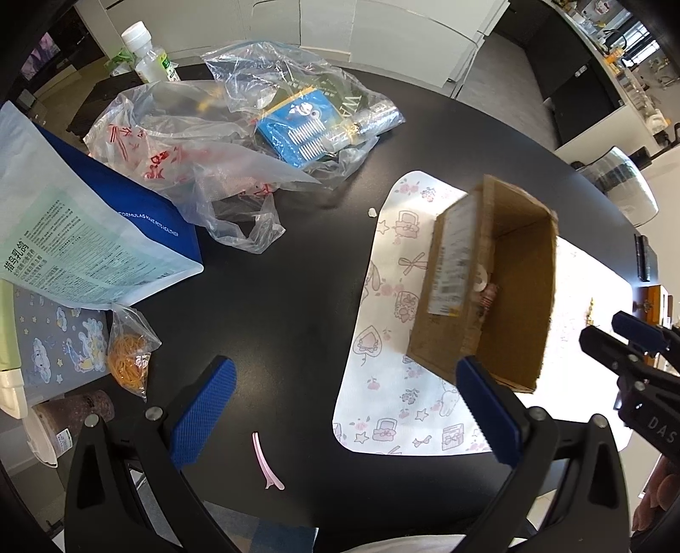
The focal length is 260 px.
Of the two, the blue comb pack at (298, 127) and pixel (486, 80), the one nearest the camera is the blue comb pack at (298, 127).
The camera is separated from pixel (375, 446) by 30.9 centimeters.
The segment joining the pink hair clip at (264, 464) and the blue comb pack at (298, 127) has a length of 46.8 centimeters.
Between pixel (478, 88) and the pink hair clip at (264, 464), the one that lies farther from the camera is pixel (478, 88).
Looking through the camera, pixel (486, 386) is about 8.2 centimeters away.
